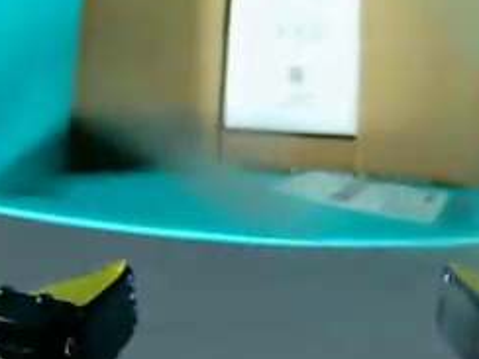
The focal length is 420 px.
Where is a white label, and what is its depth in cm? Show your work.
Position in the image: (291, 34)
Endpoints: (226, 36), (360, 41)
Span in pixels = sqrt((360 - 226)^2 + (41 - 36)^2) = 134 px
True span: about 11.4 cm
Distance = focal length * true span / span in pixels = 420 * 11.4 / 134 = 35.7 cm
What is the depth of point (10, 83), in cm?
24.2
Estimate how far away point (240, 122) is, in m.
0.349
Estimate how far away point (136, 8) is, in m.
0.344
